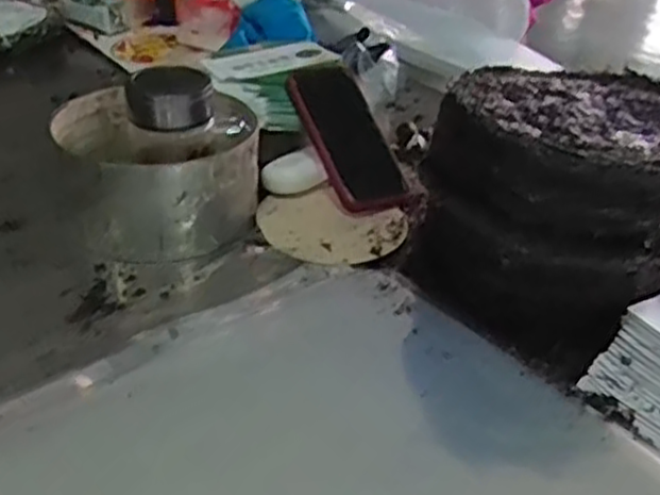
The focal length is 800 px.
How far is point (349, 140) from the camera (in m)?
0.797
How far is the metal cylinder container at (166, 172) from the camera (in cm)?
75.9
